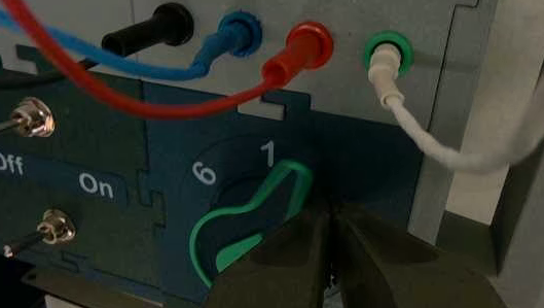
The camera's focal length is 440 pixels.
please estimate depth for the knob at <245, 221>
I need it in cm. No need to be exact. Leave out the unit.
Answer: 15
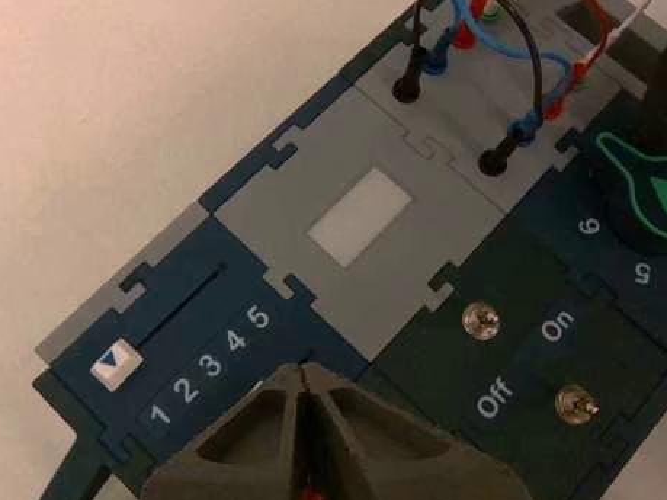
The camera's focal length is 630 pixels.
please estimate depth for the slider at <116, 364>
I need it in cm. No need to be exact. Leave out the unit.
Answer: 26
